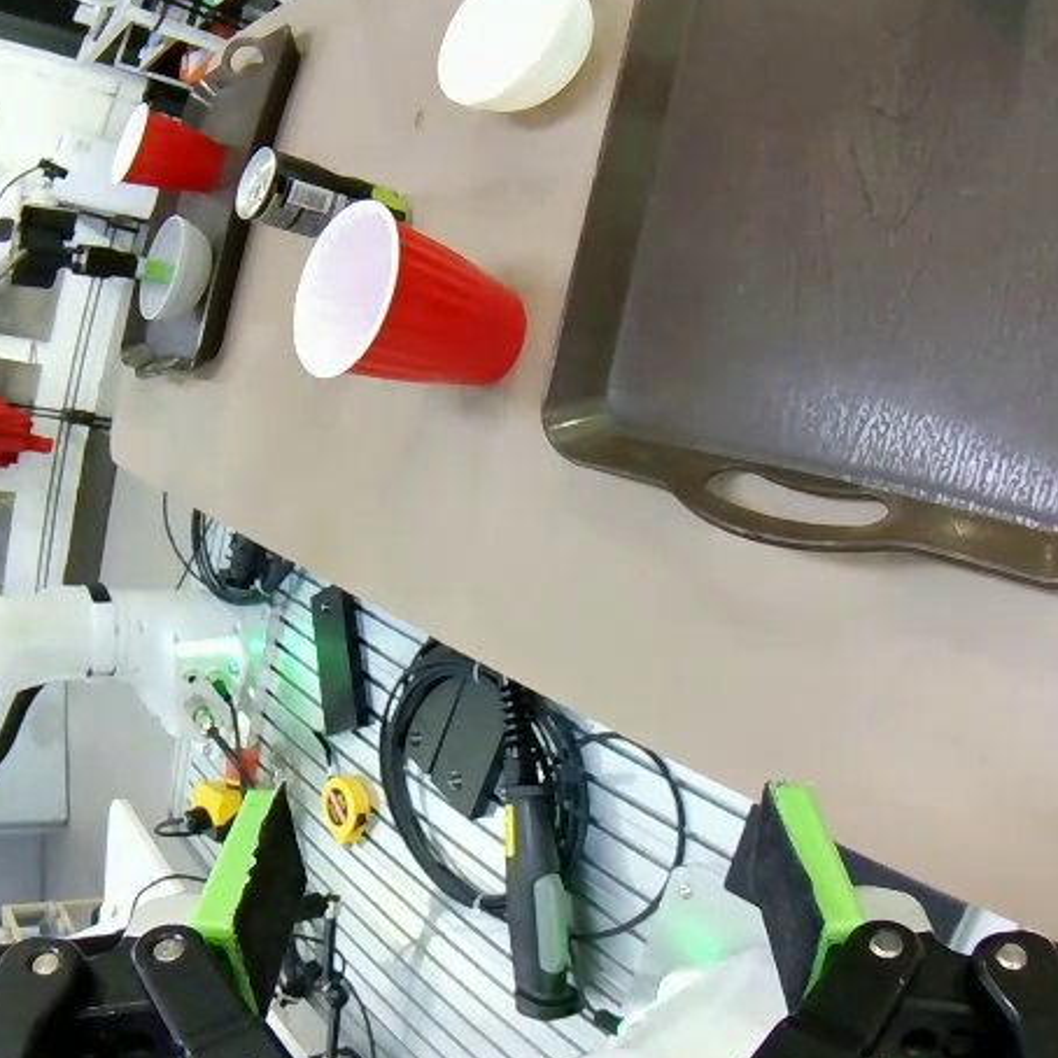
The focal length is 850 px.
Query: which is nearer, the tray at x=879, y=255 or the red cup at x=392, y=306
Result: The tray
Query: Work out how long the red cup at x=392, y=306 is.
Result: 0.130 m
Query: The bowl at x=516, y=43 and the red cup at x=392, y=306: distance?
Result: 0.195 m
